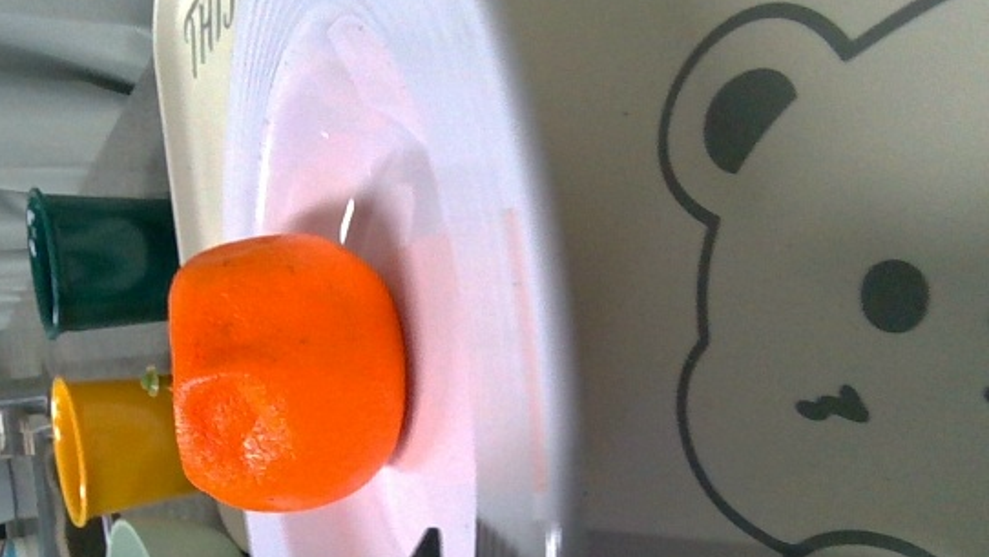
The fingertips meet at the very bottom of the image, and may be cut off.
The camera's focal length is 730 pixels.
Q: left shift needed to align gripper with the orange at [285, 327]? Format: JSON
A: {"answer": true}
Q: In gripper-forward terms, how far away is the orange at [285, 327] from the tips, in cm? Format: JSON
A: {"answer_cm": 7.0}
